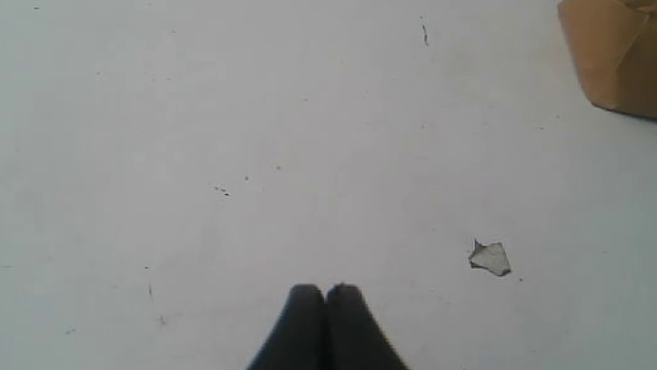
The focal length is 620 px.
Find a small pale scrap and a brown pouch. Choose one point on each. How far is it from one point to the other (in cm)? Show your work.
Small pale scrap: at (488, 256), depth: about 30.9 cm
Brown pouch: at (642, 5), depth: about 36.8 cm
Offset in the image plane: about 17.4 cm
Depth offset = 36.8 - 30.9 = 5.9 cm
Total distance = sqrt(offset in the image plane^2 + depth offset^2) = sqrt(17.4^2 + 5.9^2) = 18.4 cm
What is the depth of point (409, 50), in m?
0.440
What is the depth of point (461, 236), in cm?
31.7
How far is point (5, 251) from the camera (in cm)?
27.1
